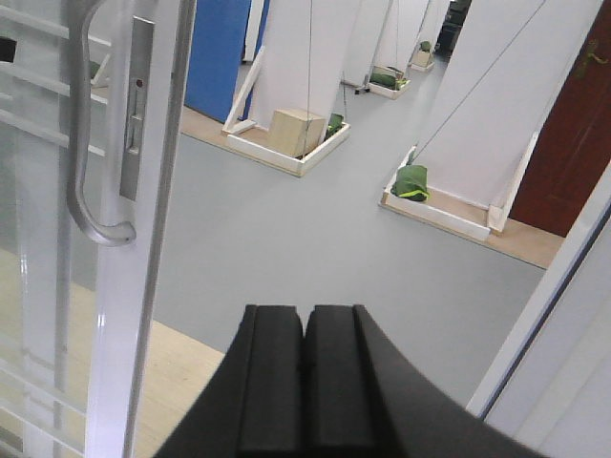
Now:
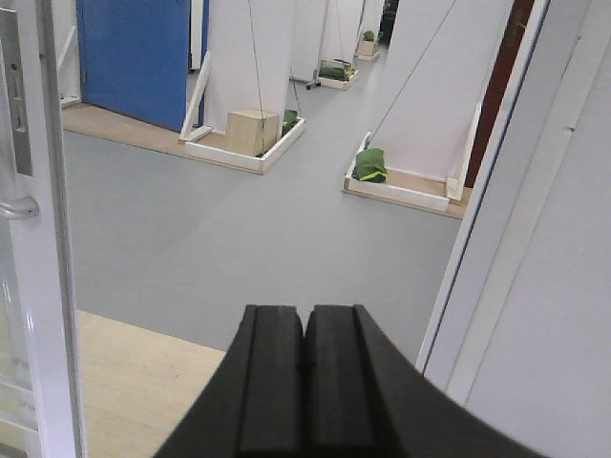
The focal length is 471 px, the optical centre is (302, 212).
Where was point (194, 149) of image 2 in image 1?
[235, 142]
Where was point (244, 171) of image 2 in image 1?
[282, 171]
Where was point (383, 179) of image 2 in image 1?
[423, 199]
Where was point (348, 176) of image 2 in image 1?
[387, 191]
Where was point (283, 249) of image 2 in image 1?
[310, 258]
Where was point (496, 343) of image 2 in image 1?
[555, 442]
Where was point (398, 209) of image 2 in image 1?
[435, 232]
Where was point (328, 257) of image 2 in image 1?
[357, 273]
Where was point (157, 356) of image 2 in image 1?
[169, 355]
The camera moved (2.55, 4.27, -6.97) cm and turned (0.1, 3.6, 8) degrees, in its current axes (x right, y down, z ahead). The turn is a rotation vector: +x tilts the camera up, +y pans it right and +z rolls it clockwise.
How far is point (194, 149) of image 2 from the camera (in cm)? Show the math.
Match in image 1: (235, 142)
Lens distortion: small
Corrected for the turn = (235, 142) rotated by (-0.1, -3.6, -8) degrees = (195, 154)
Disparity in y = 154 − 149 = 5 px, too small to triangulate
Depth by eye ≈ 308.1 cm
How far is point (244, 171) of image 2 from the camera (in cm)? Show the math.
Match in image 1: (282, 171)
Lens distortion: small
Corrected for the turn = (282, 171) rotated by (-0.1, -3.6, -8) degrees = (247, 177)
Disparity in y = 177 − 171 = 6 px, too small to triangulate
Depth by eye ≈ 299.8 cm
